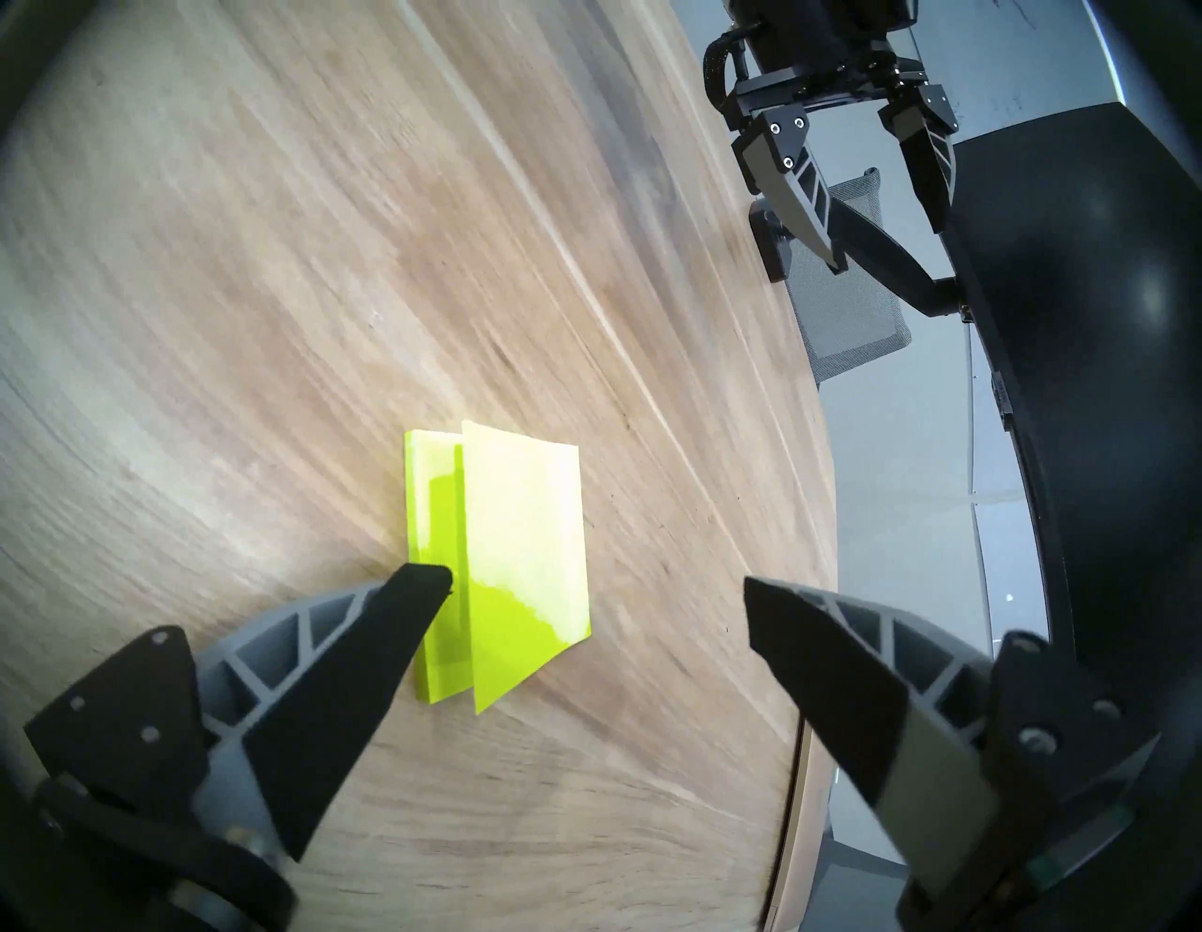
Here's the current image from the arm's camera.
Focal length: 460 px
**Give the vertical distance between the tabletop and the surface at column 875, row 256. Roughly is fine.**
131 mm

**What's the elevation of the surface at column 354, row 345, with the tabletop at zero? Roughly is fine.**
0 mm

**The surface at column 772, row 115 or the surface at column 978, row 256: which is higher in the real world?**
The surface at column 978, row 256

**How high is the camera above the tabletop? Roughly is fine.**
118 mm

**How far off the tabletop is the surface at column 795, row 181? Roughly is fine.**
95 mm

